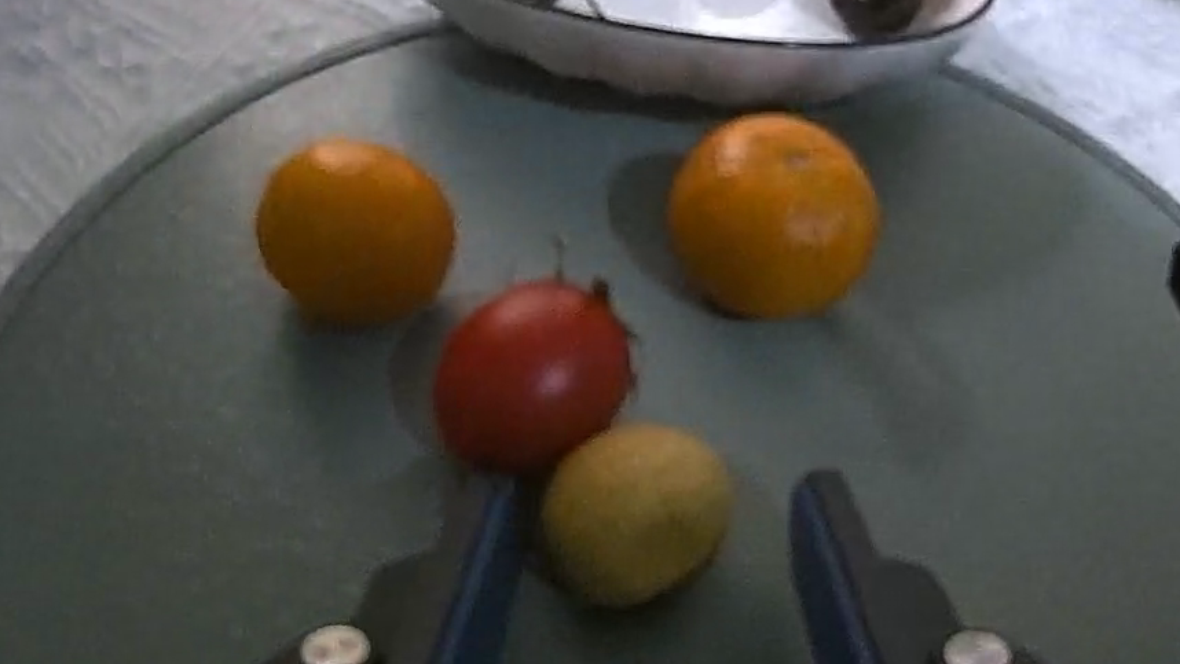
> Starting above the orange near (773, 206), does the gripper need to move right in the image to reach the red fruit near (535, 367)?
no
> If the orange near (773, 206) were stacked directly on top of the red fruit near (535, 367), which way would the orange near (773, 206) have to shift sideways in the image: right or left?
left
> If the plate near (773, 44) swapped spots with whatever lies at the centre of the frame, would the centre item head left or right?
right
